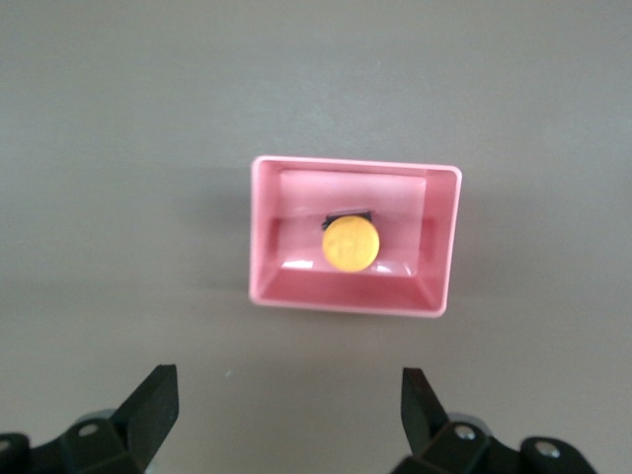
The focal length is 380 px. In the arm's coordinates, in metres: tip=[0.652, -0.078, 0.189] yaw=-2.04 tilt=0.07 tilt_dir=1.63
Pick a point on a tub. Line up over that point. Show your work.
Tub: at (438, 242)
Where the gripper would land: (317, 274)
Gap right in the image ≈ 0.098 m
Gap up in the image ≈ 0.034 m
Image right, in the arm's axes = (cos(yaw), sin(yaw)) = (cos(-2.04), sin(-2.04)) = (-0.452, -0.892)
Image up, in the arm's axes = (-sin(yaw), cos(yaw)) = (0.892, -0.452)
Move = gap right · image right + gap up · image up = 0.098 · (-0.452, -0.892) + 0.034 · (0.892, -0.452) = (-0.014, -0.103) m
Goal = tip + move = (0.652, -0.078) + (-0.014, -0.103) = (0.638, -0.181) m
Distance to move = √((-0.014)² + (-0.103)²) = 0.104 m
Lined up already (within 0.02 m)? 0.104 ≥ 0.02, so no
